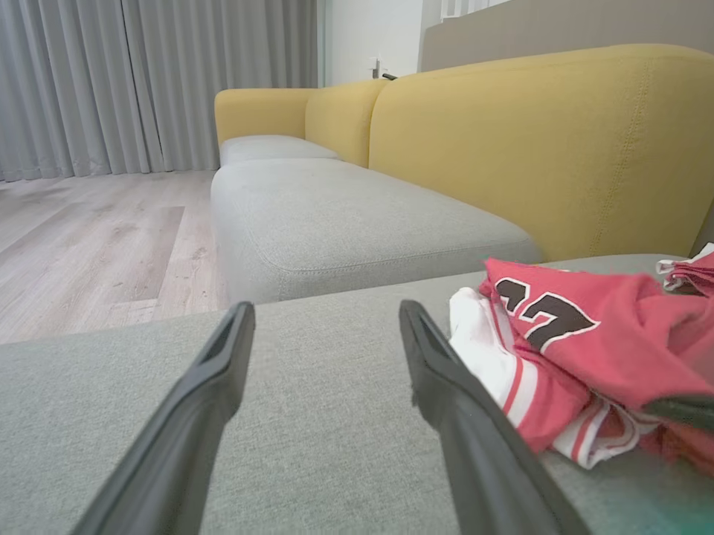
Q1. Pick the farther one: pixel 317,45 or pixel 326,232.
A1. pixel 317,45

Q2. From where this photo was taken, how far away is pixel 198,402 in centimetres? No need to be exact.
A2. 7

Q3. What depth would a depth sensor at the camera report for pixel 457,160 in centimetres? No need to be exact.
A3. 102

Q4. Give the depth of pixel 47,108 relative to the camera. Use centimetres. No need to be exact.
A4. 264

Q5. How far from the camera would you say pixel 258,47 is in centimetres? No need to be exact.
A5. 306

Q6. Pixel 616,259 and pixel 198,402: distance in centimetres? No need to be exact.
A6. 65

Q7. Using depth, how far is pixel 326,232 from pixel 258,47 in centimetres? No need to be exact.
A7. 312

Q8. Find the distance between pixel 317,45 and pixel 457,160. Use centimetres. No need to be exact.
A8. 280

